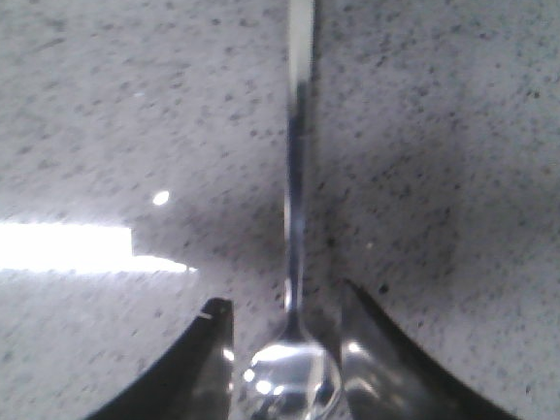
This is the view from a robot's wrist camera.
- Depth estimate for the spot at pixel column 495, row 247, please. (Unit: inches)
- ~7.2 in.
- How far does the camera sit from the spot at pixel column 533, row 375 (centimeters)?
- ~19.1 cm.
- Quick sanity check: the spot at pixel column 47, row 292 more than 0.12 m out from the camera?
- Yes.
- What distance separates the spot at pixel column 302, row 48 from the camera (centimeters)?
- ~16.7 cm.
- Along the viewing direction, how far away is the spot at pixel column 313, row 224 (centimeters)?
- ~17.6 cm.
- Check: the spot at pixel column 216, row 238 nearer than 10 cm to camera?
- No.
